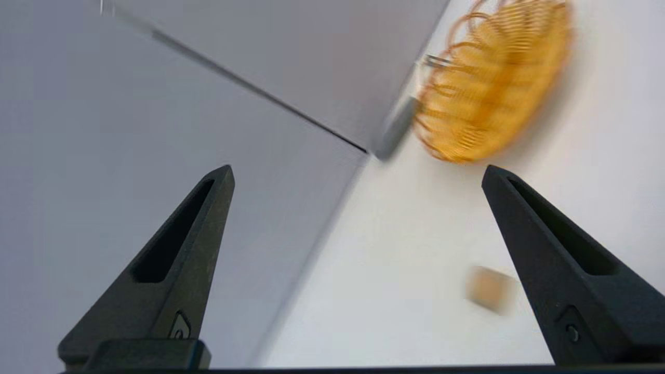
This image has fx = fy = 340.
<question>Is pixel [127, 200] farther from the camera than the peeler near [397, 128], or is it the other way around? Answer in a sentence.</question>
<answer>Depth comparison of pixel [127, 200] and the peeler near [397, 128]: the farther is the peeler near [397, 128].</answer>
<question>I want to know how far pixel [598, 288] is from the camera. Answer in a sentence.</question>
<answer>The distance from the camera to pixel [598, 288] is 0.070 metres.</answer>
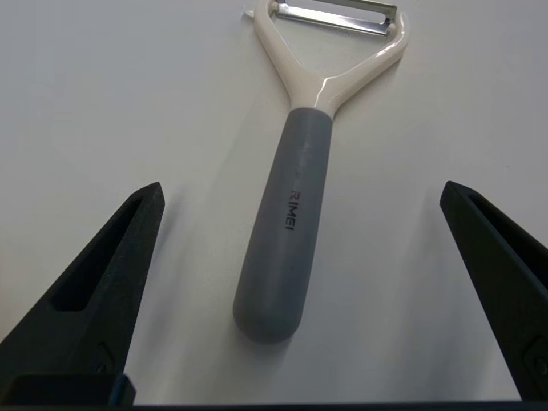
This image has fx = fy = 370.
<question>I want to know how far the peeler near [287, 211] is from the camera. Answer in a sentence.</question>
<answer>The distance from the camera to the peeler near [287, 211] is 0.128 metres.</answer>
